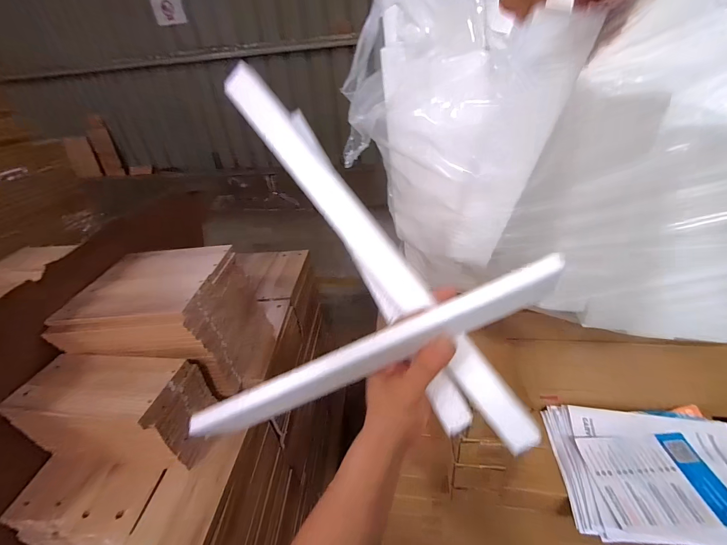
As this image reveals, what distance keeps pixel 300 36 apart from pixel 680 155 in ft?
2.25

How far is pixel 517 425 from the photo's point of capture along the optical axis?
254mm

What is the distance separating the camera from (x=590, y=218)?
30.5 centimetres

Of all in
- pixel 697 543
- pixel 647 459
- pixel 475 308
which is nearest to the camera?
pixel 475 308

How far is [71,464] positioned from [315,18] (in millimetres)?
1019

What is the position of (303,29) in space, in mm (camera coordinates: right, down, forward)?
(-123, -498, 655)

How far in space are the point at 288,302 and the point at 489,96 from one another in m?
0.90

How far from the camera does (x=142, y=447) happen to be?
2.113 feet

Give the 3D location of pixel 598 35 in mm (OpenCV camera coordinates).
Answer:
(157, -159, 215)

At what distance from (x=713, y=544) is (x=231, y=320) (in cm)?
95.6

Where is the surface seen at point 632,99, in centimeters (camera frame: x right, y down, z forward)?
(20.4, -13.1, 24.3)

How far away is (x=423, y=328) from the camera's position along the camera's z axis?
0.21m

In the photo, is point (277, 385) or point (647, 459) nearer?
point (277, 385)

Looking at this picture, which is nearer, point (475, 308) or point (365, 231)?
point (475, 308)

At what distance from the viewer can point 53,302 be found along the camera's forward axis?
0.71 metres

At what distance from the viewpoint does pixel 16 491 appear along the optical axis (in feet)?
2.00

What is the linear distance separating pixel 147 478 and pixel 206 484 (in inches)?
4.89

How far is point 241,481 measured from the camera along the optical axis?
2.170 feet

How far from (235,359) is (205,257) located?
294 millimetres

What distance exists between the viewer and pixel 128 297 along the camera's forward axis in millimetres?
762

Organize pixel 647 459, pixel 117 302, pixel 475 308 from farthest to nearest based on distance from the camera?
pixel 117 302 > pixel 647 459 > pixel 475 308

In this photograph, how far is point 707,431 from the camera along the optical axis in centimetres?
62.6
